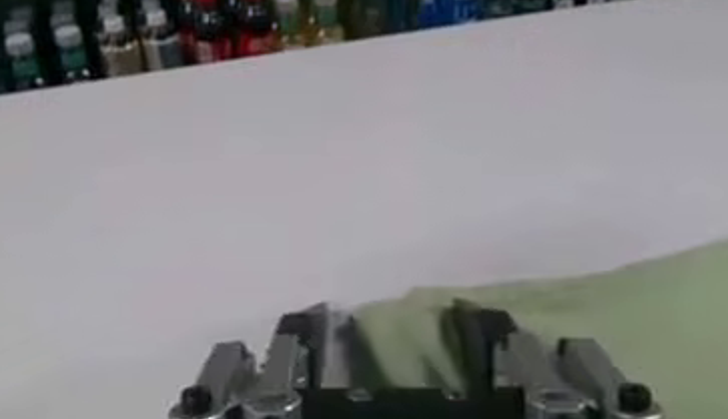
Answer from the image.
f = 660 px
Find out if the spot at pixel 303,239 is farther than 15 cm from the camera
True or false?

True

